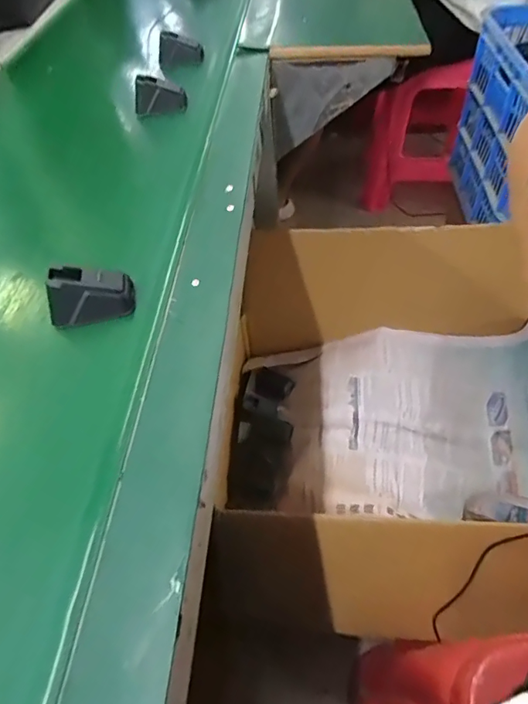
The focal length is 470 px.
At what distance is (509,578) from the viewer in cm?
58.7

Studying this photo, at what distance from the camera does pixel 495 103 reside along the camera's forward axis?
2.668ft

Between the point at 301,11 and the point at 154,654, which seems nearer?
the point at 154,654

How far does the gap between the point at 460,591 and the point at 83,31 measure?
141.6 cm

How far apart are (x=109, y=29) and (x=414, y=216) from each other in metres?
1.03

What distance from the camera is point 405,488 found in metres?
0.70

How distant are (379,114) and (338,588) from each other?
1327mm

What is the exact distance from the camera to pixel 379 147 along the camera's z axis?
1477mm

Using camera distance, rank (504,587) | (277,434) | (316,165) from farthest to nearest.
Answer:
(316,165) > (277,434) > (504,587)

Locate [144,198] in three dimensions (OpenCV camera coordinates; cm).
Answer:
(-30.5, -39.0, 119.3)

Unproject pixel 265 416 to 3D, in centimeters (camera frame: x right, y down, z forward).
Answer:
(0.2, 10.7, 77.9)

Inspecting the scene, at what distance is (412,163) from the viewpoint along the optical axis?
143.5 centimetres

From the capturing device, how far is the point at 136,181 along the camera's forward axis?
1.17 meters

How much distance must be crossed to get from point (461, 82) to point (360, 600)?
1.29 metres

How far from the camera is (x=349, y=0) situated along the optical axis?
1.11 metres

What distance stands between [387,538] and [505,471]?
0.26 m

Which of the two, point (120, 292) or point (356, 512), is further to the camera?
point (356, 512)

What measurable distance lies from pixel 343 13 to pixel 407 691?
4.448ft

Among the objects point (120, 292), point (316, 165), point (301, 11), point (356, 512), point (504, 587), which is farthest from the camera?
point (316, 165)

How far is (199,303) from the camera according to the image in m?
0.40

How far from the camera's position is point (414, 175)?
144.6 cm

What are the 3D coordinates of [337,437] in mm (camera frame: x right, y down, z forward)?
(115, 134, 747)

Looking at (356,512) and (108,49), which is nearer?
(356,512)
